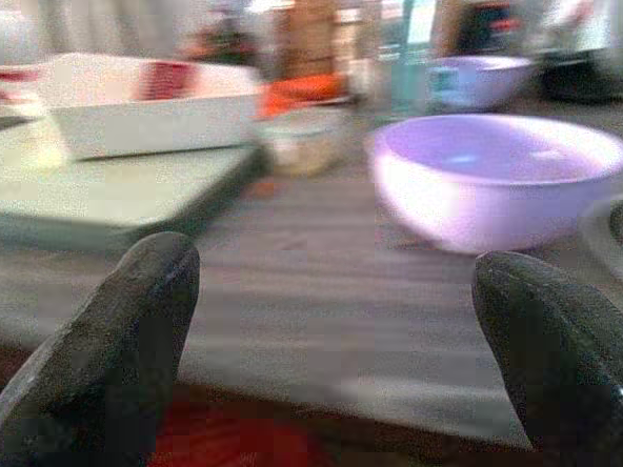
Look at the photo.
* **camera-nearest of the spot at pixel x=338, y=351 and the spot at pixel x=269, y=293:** The spot at pixel x=338, y=351.
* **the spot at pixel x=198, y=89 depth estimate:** 42.1cm.
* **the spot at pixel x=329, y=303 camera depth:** 23.1cm.
